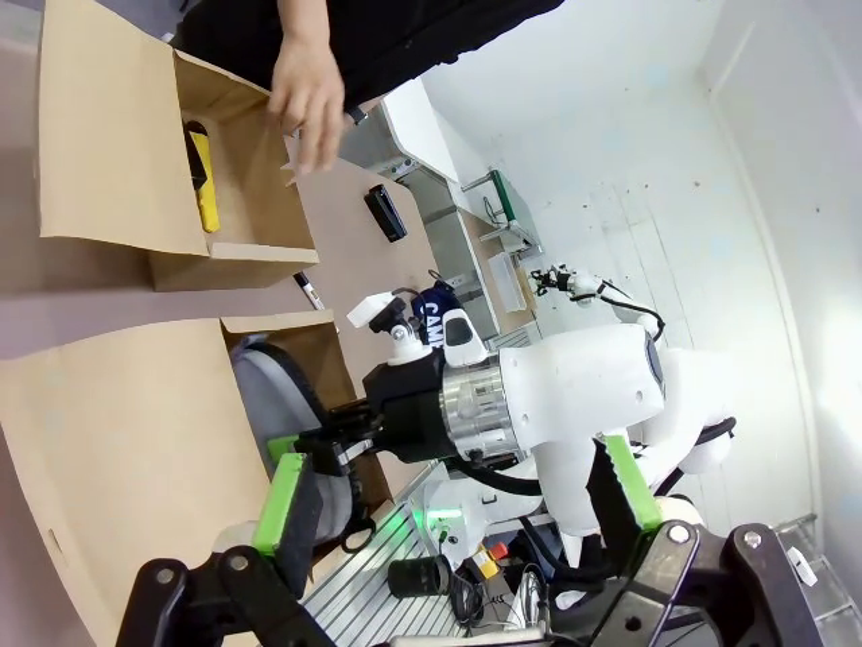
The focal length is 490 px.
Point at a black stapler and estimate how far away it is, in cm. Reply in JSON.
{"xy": [387, 210], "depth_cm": 97.3}
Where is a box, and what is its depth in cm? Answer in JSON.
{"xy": [109, 150], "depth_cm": 28.4}
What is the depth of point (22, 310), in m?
0.283
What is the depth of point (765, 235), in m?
2.739
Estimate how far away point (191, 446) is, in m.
0.324
